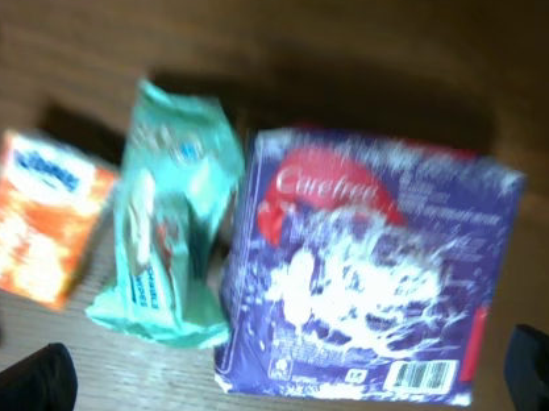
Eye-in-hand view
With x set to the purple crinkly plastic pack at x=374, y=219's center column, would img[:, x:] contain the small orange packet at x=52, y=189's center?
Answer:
No
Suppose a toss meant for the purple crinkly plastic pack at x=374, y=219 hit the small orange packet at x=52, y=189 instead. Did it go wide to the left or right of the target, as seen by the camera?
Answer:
Left
